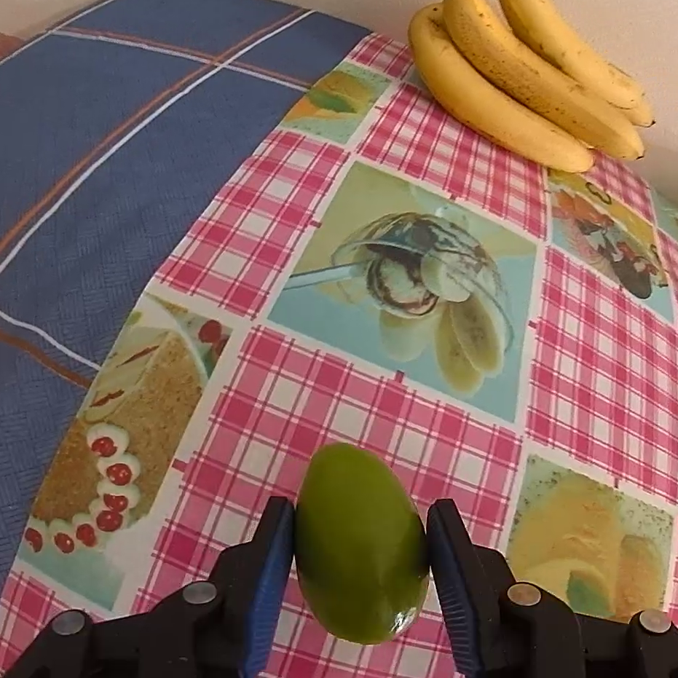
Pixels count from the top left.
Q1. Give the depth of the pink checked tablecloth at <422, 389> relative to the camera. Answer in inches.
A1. 7.3 in.

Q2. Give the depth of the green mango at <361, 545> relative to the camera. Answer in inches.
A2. 4.2 in.

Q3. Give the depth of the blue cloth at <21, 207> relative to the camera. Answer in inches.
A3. 6.6 in.

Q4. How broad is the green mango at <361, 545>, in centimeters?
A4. 3.5 cm.

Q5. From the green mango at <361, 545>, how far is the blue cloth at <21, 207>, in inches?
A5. 8.9 in.

